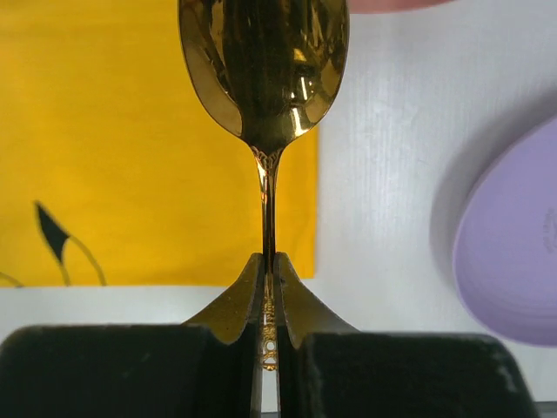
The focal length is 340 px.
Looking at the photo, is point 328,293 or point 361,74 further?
point 328,293

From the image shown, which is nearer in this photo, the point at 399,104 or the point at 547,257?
the point at 399,104

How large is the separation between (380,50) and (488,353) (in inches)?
8.56

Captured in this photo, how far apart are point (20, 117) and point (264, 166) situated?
0.213m

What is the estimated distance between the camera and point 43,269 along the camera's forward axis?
0.289 m

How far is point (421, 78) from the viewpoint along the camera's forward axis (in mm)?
218

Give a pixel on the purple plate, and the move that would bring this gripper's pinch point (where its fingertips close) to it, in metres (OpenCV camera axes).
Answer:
(513, 252), offset (0.191, 0.012, 0.119)

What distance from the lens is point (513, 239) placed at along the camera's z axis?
26.2 centimetres

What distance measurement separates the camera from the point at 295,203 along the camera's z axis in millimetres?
255

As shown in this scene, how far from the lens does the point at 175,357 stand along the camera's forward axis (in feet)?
0.105

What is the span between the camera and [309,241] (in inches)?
10.55

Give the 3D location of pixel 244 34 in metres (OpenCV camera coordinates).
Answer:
(-0.010, -0.051, 0.097)

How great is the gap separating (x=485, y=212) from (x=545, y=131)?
0.213 feet

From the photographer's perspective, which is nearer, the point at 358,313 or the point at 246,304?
the point at 246,304

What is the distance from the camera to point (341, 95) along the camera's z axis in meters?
0.224

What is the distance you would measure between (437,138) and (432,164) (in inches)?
0.74

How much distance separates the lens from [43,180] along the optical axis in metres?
0.254

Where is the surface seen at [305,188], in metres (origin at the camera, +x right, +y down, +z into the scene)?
(0.019, -0.017, 0.250)
